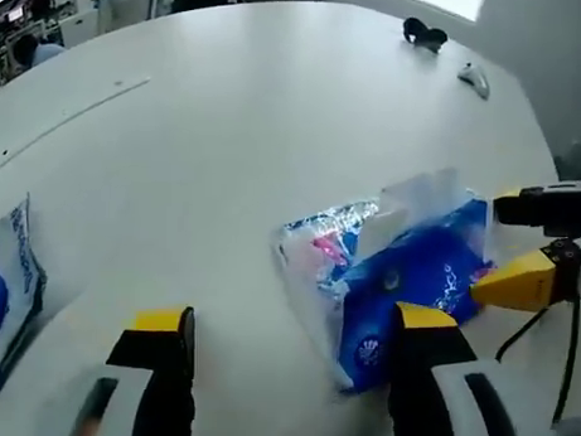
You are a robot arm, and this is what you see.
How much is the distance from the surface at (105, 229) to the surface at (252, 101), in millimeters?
About 201 mm.

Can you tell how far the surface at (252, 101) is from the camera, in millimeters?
Roughly 271 mm.

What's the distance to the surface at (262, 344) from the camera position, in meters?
Depth: 0.126 m.

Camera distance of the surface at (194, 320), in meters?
Roughly 0.125 m from the viewpoint.

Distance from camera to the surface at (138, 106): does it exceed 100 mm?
Yes.

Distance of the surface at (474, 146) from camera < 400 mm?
Yes.

